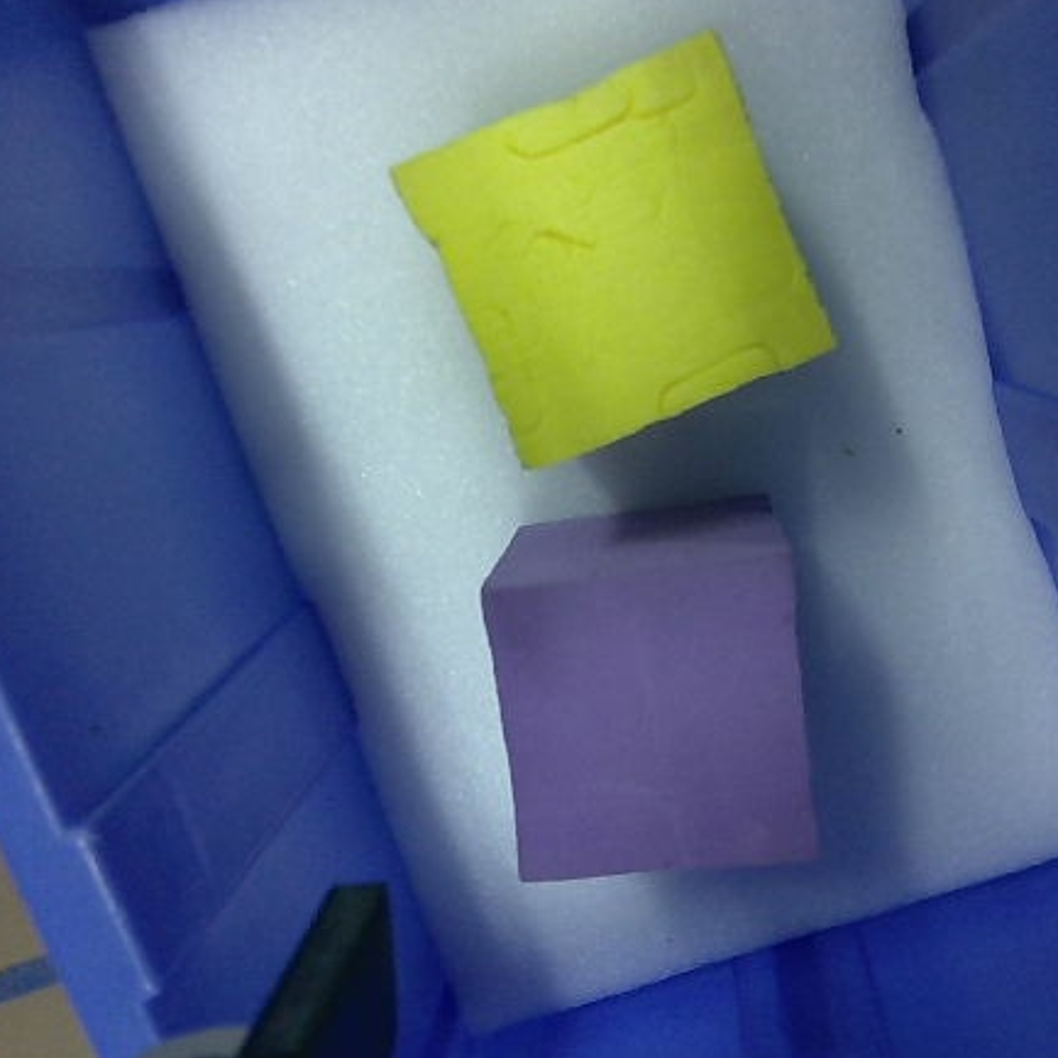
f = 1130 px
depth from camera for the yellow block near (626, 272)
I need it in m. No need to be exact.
Approximately 0.20 metres.
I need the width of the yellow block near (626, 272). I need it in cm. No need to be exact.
Approximately 6 centimetres.
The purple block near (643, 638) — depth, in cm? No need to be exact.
Approximately 21 centimetres.
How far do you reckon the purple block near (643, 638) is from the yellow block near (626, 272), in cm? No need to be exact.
Approximately 7 centimetres.
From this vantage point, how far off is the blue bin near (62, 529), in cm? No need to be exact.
Approximately 19 centimetres.
